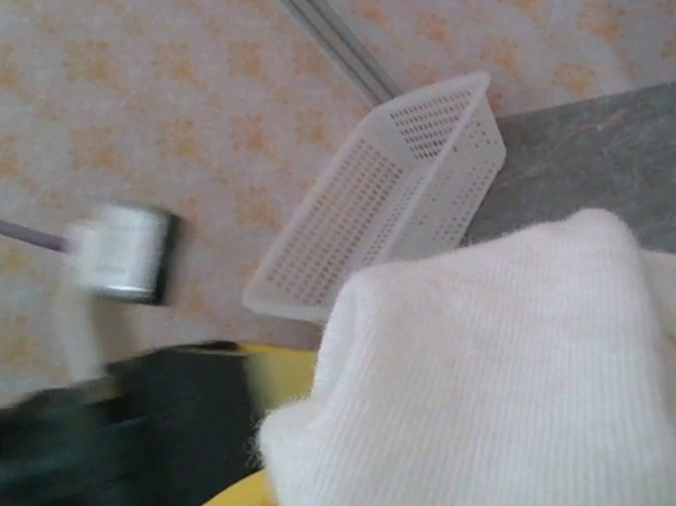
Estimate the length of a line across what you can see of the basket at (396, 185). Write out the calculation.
Real span ≈ 34.8 cm
Edge pixels: (310, 321), (484, 72)
Span in the image = √((484 − 310)² + (321 − 72)²) = 304 px
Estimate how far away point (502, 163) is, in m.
0.767
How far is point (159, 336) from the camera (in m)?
0.720
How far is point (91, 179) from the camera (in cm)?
67.6
